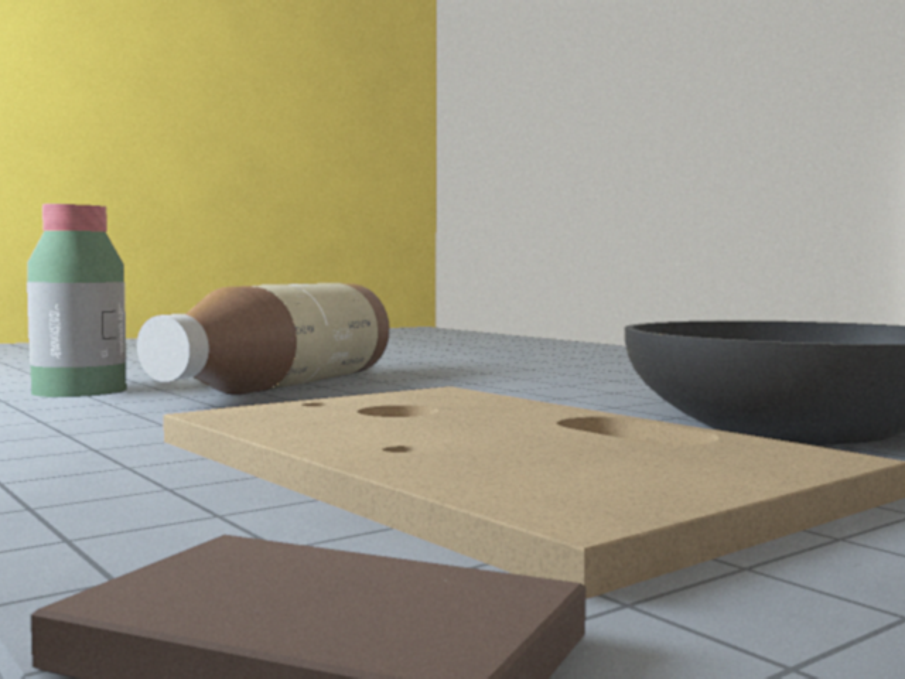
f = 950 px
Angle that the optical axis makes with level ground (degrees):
4°
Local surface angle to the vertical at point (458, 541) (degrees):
0°
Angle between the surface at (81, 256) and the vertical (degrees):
26°
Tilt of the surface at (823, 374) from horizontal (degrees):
73°
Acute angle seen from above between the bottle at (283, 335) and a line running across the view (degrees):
65°
